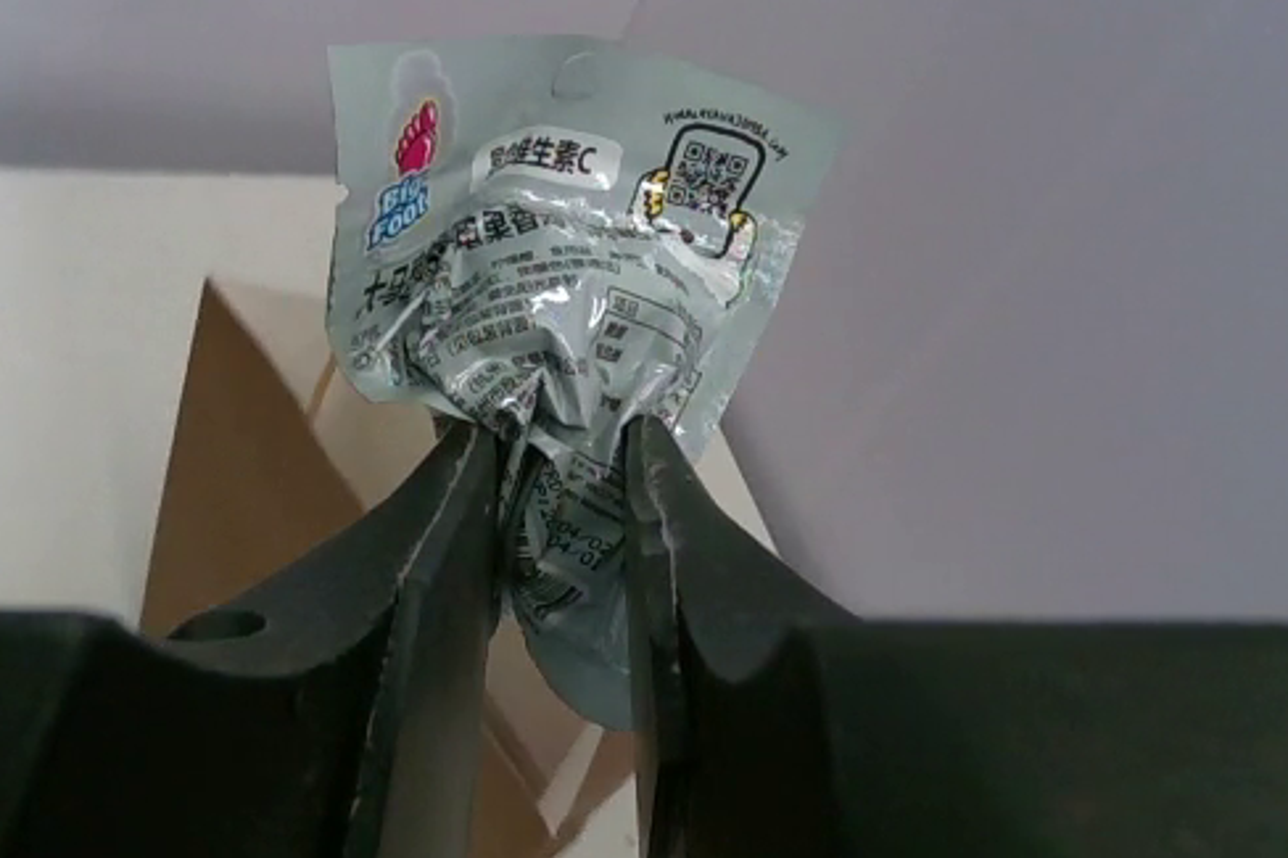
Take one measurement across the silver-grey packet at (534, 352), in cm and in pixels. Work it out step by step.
Real span ≈ 6.0 cm
Opposite edges: (330, 279), (717, 418)
Span in the image = sqrt((717 - 330)^2 + (418 - 279)^2) = 411 px
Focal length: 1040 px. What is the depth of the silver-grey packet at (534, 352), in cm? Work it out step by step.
Depth = focal length * real span / span in the image = 1040 * 6.0 / 411 = 15.2 cm
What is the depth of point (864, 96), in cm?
61.8
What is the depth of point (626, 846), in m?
0.538
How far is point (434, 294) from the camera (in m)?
0.138
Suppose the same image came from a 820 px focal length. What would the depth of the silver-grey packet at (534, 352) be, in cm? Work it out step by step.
Depth = focal length * real span / span in the image = 820 * 6.0 / 411 = 12.0 cm
